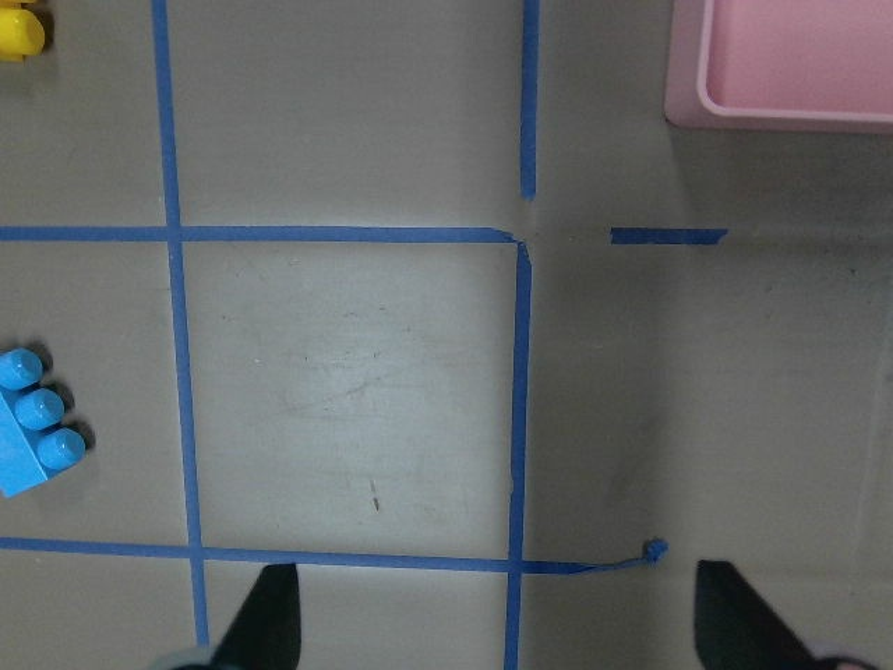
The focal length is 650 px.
[request] Hey, is the blue block at <31, 438> within 30cm of your fingertips right now?
[reply] no
